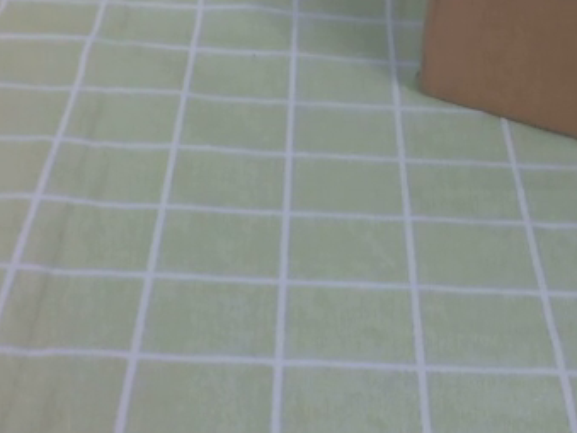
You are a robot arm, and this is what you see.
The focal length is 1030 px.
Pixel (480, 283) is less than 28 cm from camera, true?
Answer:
No.
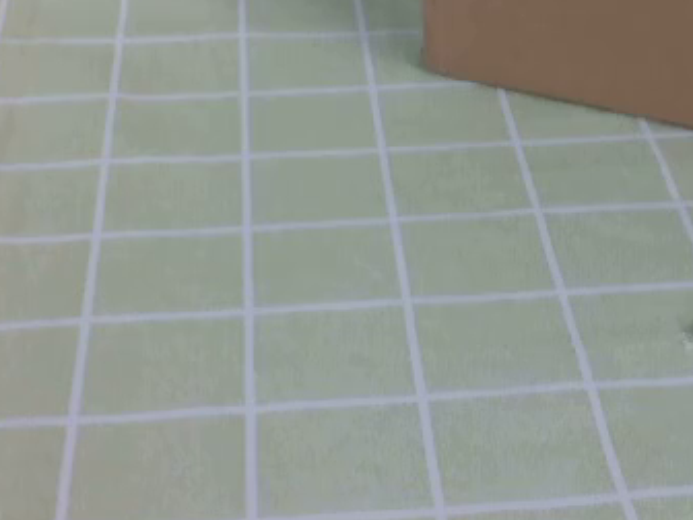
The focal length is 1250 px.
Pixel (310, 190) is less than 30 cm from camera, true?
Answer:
No.
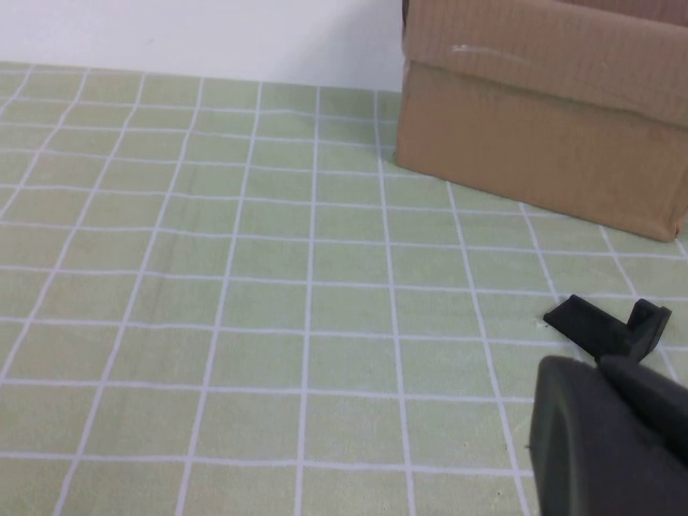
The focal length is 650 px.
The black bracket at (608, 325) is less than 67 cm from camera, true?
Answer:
Yes.
